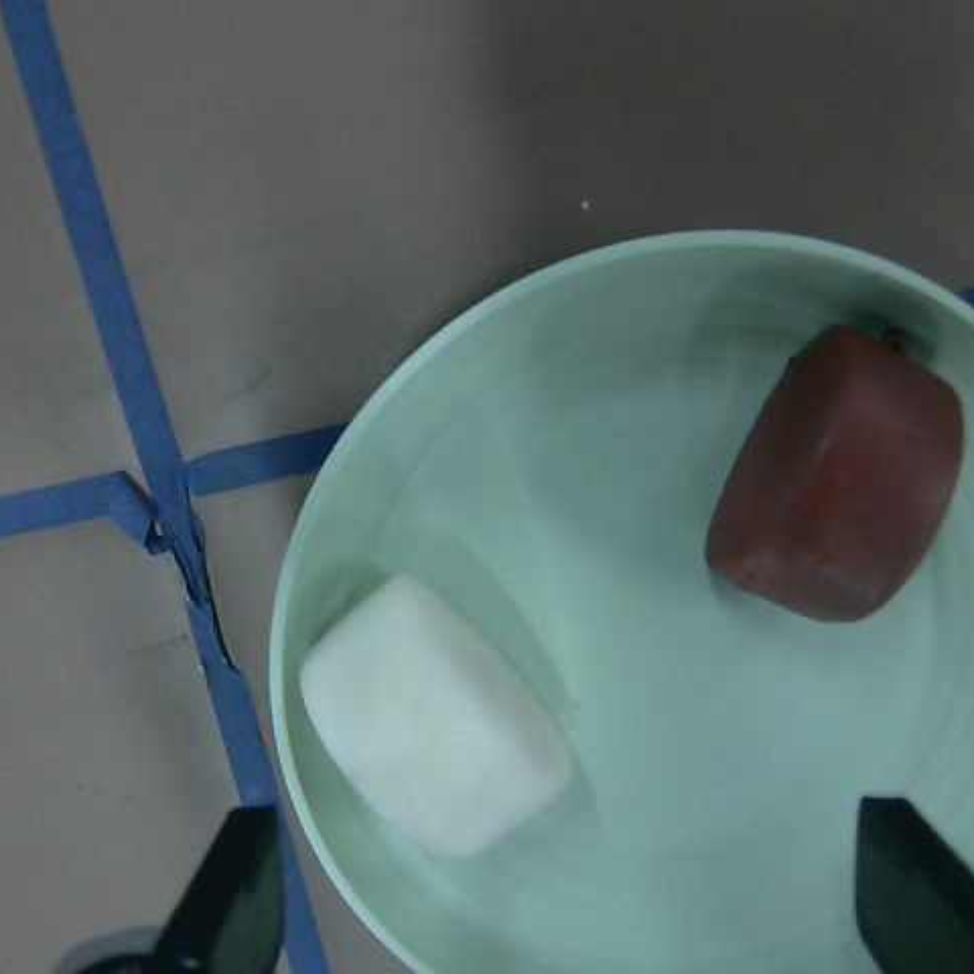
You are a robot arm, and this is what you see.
**Question:** how far sideways is the plate located at (646, 670) from the tool tip
I need it in cm.
**Answer:** About 2.6 cm to the right, I think.

**Question:** Which direction, left or right, aligns the end effector with the white bun located at (435, 717)?
**Answer:** Left, as far as I can tell.

**Question:** In the direction the fingers point, how far is the plate located at (646, 670) ahead of the jaws? I need it in cm.
**Answer:** It's 6.8 cm.

**Question:** How far up or down in the gripper frame must the TCP shift to be aligned with the white bun located at (435, 717)? I need it in cm.
**Answer:** About 0.4 cm up.

